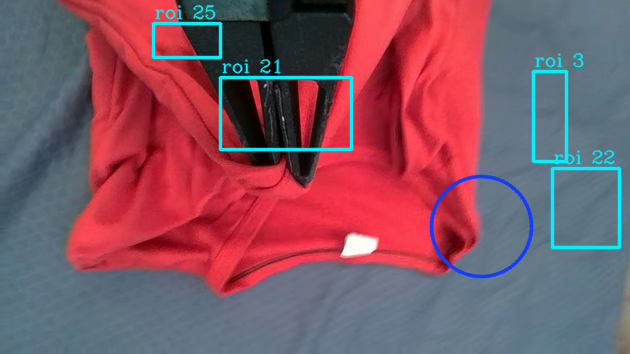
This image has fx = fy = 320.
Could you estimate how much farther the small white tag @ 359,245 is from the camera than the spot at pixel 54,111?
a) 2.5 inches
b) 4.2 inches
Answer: a
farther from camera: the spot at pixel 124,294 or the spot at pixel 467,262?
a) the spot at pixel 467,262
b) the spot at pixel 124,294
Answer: a
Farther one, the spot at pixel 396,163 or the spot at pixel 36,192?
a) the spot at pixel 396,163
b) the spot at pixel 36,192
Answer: a
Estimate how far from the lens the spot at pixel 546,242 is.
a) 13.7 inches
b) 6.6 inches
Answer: a
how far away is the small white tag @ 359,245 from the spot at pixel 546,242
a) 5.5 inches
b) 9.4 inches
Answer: b
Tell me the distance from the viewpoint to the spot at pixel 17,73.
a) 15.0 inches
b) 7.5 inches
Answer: b
